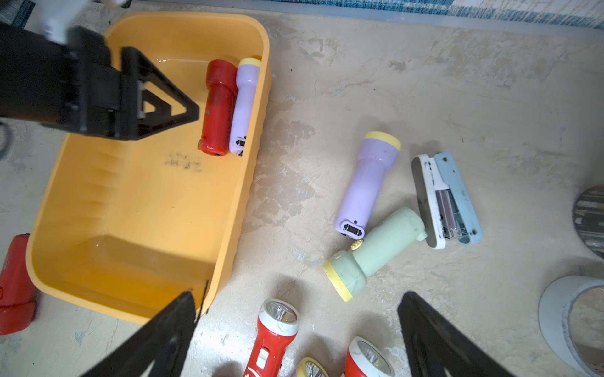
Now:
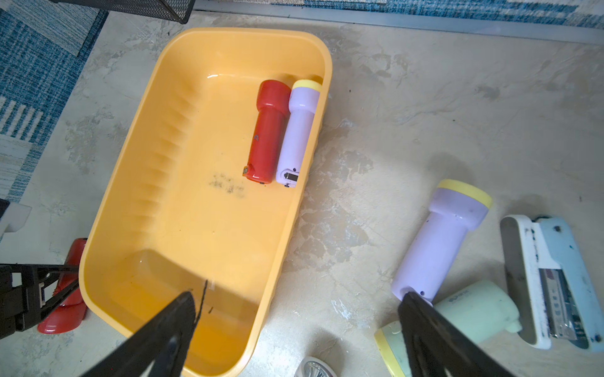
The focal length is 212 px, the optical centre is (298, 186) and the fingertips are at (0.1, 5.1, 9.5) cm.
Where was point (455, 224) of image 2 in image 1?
[377, 165]
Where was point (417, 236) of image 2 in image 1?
[351, 181]
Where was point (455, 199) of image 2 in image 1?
[374, 145]
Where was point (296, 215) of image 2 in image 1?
[247, 178]
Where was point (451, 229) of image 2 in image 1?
[374, 170]
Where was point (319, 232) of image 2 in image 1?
[273, 193]
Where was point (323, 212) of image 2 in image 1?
[275, 175]
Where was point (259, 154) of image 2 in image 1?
[212, 127]
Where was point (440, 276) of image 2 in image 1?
[368, 207]
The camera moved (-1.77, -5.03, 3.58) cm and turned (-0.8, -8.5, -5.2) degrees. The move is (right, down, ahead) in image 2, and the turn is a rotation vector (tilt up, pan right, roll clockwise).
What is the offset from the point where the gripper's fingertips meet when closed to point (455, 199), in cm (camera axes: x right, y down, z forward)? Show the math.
Same point in image 1: (374, 145)
Lens distortion: small, but non-square pixels can throw off triangulation
Estimated depth ≈ 19.8 cm
Right of the camera = (x − centre x) × depth ÷ focal length = (455 − 298) × 19.8 ÷ 212 = 14.7 cm
Down from the camera = (y − centre y) × depth ÷ focal length = (199 − 186) × 19.8 ÷ 212 = 1.2 cm
Offset = (right, down, depth) − fingertips = (14.7, 1.2, 19.8) − (0.1, 5.1, 9.5) = (14.6, -3.9, 10.3) cm
Between the fingers? no
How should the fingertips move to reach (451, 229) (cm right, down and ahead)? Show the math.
Same point in image 1: (374, 170)
Lens distortion: small
Without the rotation = (374, 170) rotated by (0.8, 8.5, 5.2) degrees = (413, 175)
Parallax in y = 175 − 229 = -54 px
Pixels from centre = 175 − 186 = -11 px
Depth = (focal length × move down − pixels from centre × move ahead) ÷ parallax = (212 × (-5.03) − (-11) × 3.58) ÷ (-54) = (-1066.36 − (-39.38)) ÷ (-54) = -1026.98 ÷ (-54) = 19.0 cm
Right of the camera ≈ 13.7 cm
Down from the camera ≈ 3.6 cm
Offset = (right, down, depth) − fingertips = (13.7, 3.6, 19.0) − (0.1, 5.1, 9.5) = (13.6, -1.5, 9.5) cm
Between the fingers? no
